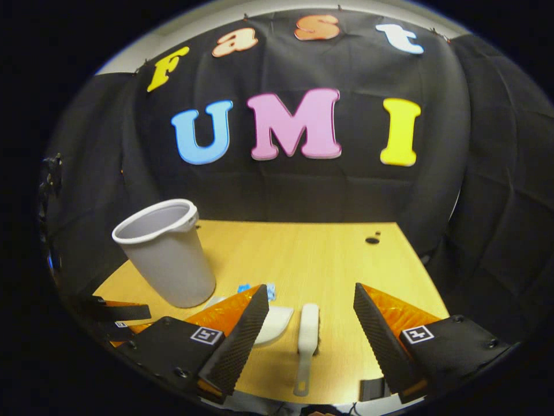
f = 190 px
What's the range from the camera to the dustpan located at [277, 324]? No need to be exact. Reply in plain English.
Answer:
The depth at the dustpan located at [277, 324] is 11 inches.
What's the range from the camera to the surface at [310, 239]? No need to be exact. Reply in plain English.
Answer:
The depth at the surface at [310, 239] is 24 inches.
What's the range from the camera to the surface at [255, 115]? No need to be exact. Reply in plain English.
Answer:
The depth at the surface at [255, 115] is 24 inches.
What's the range from the camera to the broom located at [307, 335]? No need to be exact. Reply in plain English.
Answer:
The depth at the broom located at [307, 335] is 10 inches.
What's the range from the camera to the bin located at [166, 260]? No need to be exact. Reply in plain English.
Answer:
The depth at the bin located at [166, 260] is 11 inches.
